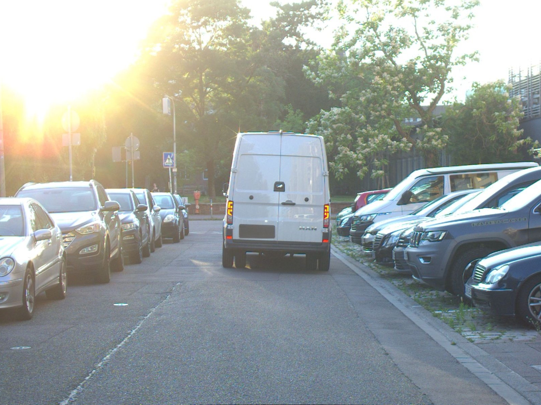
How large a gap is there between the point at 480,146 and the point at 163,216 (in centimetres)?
4479

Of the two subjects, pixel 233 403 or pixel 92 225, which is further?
pixel 92 225

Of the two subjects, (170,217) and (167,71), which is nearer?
(170,217)

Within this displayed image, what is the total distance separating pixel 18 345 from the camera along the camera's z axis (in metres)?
11.2

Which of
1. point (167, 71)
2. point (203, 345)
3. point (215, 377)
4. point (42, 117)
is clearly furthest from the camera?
point (167, 71)

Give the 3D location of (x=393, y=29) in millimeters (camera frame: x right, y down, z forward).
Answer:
(6567, -9141, 61620)

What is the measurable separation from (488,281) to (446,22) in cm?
4815

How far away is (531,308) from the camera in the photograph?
1250 cm

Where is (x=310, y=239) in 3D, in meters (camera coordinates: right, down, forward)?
(0.71, 0.66, 20.79)

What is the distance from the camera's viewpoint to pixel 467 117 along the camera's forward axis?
62.1 m

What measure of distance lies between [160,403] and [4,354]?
9.87 ft

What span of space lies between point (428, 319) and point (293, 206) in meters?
6.67

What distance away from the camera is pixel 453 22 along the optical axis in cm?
6014

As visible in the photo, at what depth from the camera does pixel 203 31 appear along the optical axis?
7862cm

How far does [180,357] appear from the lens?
33.4ft

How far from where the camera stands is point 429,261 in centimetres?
1522

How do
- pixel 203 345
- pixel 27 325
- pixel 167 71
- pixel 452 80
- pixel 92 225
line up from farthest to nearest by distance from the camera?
1. pixel 167 71
2. pixel 452 80
3. pixel 92 225
4. pixel 27 325
5. pixel 203 345

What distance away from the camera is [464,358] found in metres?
10.9

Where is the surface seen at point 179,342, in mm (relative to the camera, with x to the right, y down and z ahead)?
(-889, 1354, 11311)

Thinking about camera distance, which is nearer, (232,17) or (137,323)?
(137,323)

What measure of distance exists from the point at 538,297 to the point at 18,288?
567 centimetres

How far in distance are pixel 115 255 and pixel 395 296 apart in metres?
4.47

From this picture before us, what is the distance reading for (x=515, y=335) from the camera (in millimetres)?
12335
